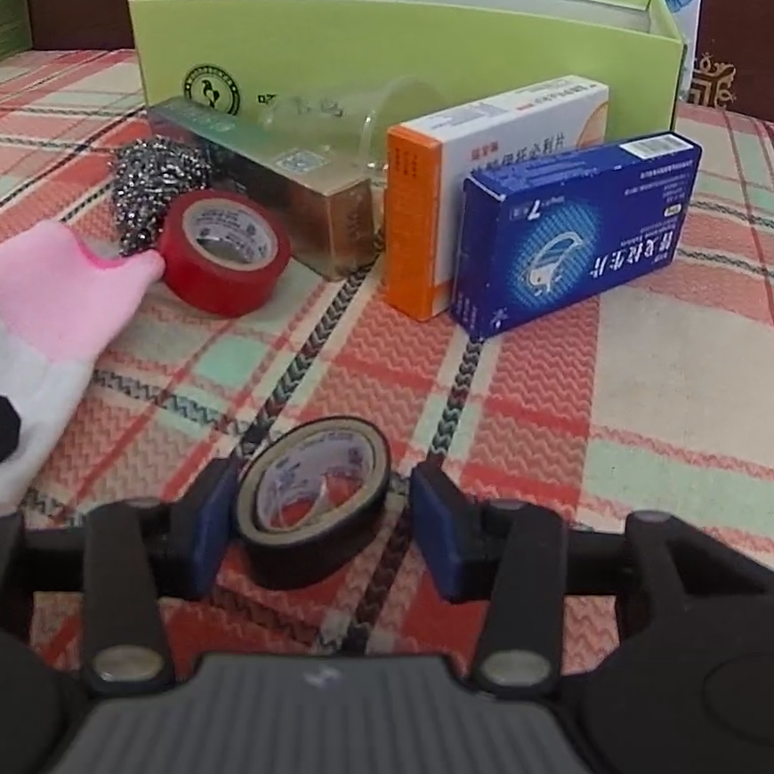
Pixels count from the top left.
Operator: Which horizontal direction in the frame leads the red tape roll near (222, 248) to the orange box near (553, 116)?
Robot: right
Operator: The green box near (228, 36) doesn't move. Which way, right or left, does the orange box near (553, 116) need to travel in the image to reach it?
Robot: left
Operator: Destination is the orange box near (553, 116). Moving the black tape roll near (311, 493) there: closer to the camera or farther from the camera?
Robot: farther
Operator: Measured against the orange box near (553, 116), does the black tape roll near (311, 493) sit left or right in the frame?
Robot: left
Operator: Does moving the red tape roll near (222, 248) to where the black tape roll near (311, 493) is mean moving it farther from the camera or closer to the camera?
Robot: closer
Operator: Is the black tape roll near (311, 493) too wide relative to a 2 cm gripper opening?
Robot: yes
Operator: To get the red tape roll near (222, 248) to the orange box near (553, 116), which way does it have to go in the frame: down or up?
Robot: up
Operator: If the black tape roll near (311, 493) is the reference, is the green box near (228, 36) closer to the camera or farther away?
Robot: farther
